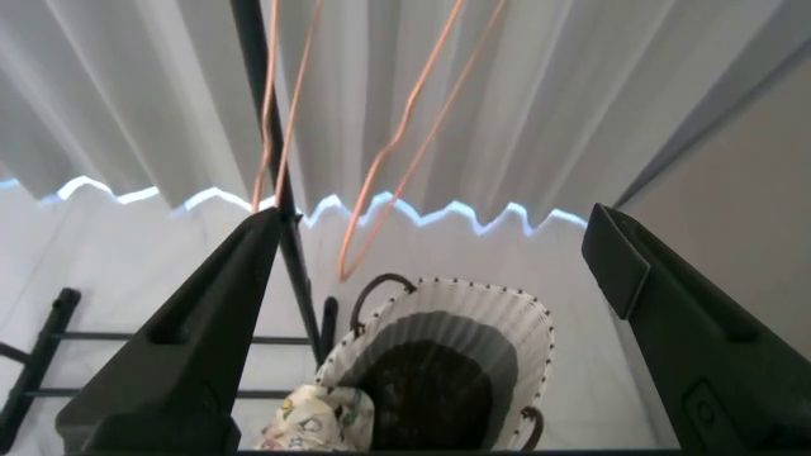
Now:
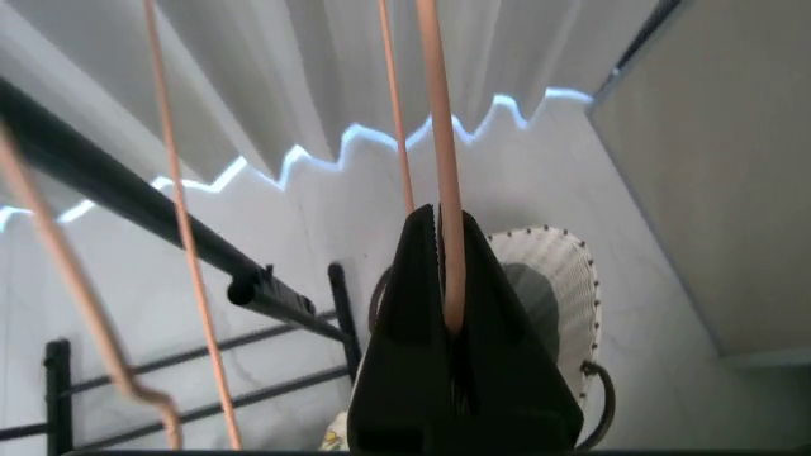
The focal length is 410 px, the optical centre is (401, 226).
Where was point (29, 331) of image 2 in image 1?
[54, 274]
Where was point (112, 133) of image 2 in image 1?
[199, 136]
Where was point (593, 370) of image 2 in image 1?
[531, 413]
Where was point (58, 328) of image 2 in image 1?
[79, 280]
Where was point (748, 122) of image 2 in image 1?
[713, 267]
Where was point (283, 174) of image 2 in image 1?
[315, 213]
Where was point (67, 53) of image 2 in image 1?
[202, 67]
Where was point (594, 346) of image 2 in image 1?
[537, 395]
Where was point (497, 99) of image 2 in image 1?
[511, 205]
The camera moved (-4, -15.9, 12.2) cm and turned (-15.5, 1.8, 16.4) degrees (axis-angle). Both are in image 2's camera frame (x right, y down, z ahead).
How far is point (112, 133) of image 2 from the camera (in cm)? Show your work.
In image 1: (199, 136)
Lens distortion: small
With the camera's turn undone = (199, 136) rotated by (15.5, -1.8, -16.4) degrees = (129, 80)
Disparity in y = 80 - 133 = -53 px
Pixels from centre = 80 - 226 = -146 px
Depth = (focal length · move down - pixels from centre · move ahead) / disparity = (410 · (-15.9) - (-146) · 12.2) / (-53) = (-6519 - (-1781.2)) / (-53) = -4737.8 / (-53) = 89.4 cm
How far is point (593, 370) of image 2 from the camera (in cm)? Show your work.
In image 1: (531, 413)
Lens distortion: small
With the camera's turn undone = (531, 413) rotated by (15.5, -1.8, -16.4) degrees = (537, 253)
Disparity in y = 253 - 370 = -117 px
Pixels from centre = 253 - 226 = 27 px
Depth = (focal length · move down - pixels from centre · move ahead) / disparity = (410 · (-15.9) - 27 · 12.2) / (-117) = (-6519 - 329.4) / (-117) = -6848.4 / (-117) = 58.5 cm
